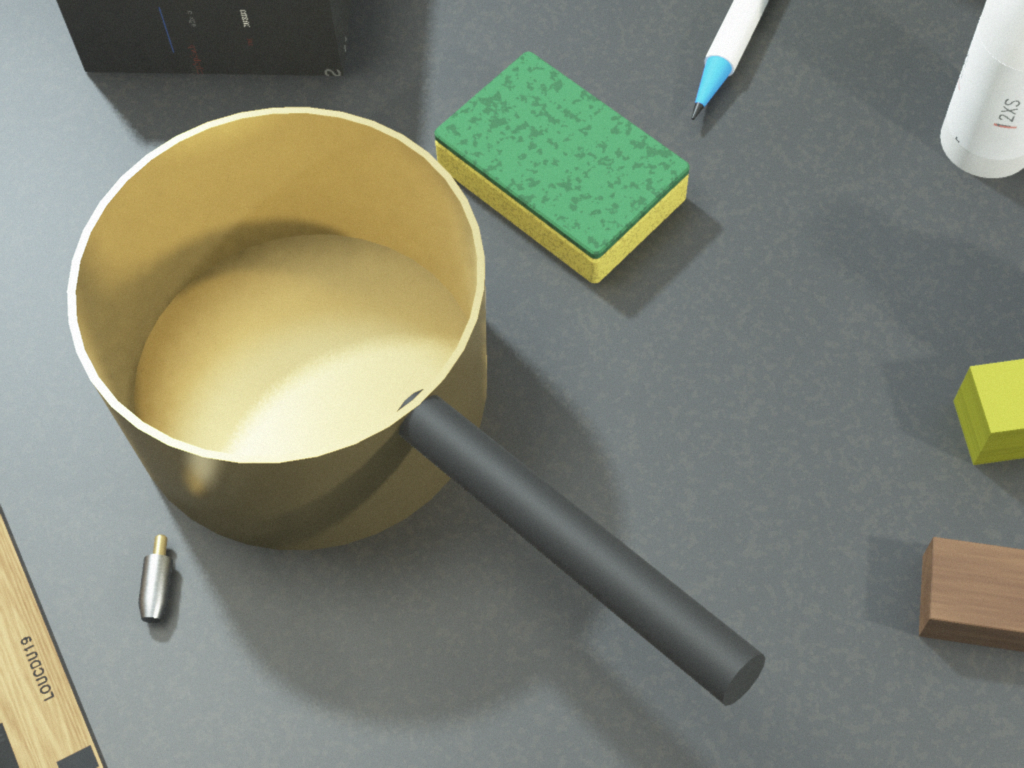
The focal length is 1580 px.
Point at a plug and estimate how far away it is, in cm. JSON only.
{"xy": [155, 582], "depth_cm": 67.2}
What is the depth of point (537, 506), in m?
0.581
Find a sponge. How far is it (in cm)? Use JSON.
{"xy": [562, 166], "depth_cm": 74.9}
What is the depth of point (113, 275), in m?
0.688
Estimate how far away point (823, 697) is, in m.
0.654
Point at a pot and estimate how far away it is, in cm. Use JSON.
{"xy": [320, 341], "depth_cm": 73.5}
